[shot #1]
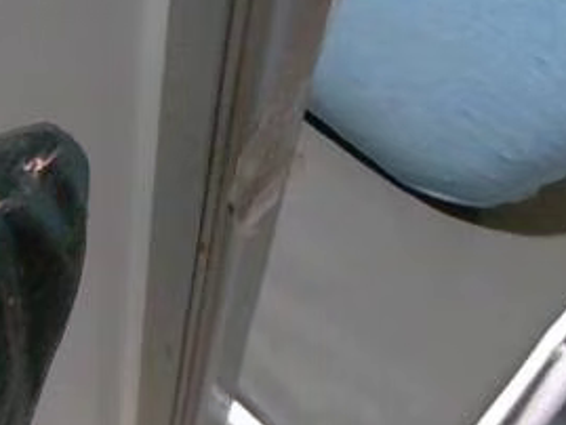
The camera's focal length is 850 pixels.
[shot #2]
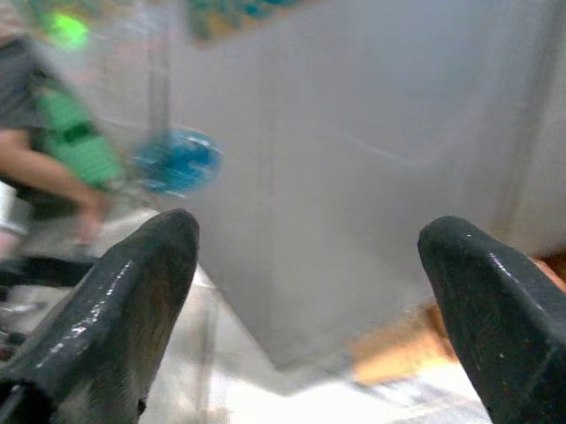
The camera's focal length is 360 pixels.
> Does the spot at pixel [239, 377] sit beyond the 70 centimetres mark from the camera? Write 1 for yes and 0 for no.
1
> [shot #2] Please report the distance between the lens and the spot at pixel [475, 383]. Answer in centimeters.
7.3 centimetres
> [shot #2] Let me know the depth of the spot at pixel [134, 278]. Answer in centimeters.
6.6 centimetres
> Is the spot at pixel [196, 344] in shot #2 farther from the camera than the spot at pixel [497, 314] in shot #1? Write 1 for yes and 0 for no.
1
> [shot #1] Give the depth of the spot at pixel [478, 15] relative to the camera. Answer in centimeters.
54.8 centimetres
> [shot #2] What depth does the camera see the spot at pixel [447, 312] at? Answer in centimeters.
8.7 centimetres
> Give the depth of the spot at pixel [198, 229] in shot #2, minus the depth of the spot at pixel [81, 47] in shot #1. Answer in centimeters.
-12.5 centimetres
